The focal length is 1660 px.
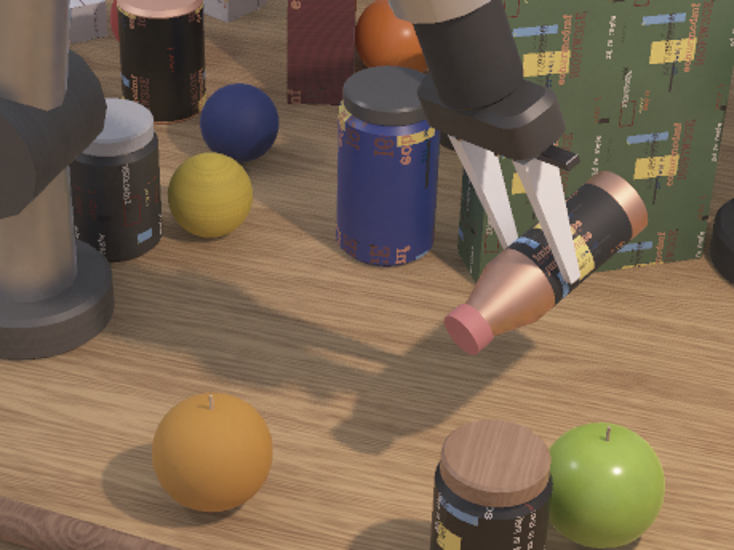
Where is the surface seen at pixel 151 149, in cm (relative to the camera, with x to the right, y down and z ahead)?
(-16.2, -9.4, 125.0)

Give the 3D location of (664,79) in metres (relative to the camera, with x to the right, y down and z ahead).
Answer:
(0.218, -0.143, 1.206)

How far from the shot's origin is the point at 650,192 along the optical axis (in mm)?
1262

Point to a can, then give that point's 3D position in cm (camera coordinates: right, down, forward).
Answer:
(162,48), at (-17.5, -19.3, 141.9)

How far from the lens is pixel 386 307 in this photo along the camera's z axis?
1.25 metres

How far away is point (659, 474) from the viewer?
101.8 centimetres

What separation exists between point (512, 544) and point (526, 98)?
0.26 m

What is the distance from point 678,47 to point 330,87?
0.40m

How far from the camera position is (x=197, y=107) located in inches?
57.90

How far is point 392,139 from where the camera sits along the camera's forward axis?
4.006 ft

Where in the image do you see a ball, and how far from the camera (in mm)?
(239, 122), 1371 mm

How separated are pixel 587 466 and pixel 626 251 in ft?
1.06

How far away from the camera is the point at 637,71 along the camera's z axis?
3.924 feet

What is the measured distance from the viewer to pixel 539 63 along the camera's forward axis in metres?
1.17

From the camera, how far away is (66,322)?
117.3 centimetres
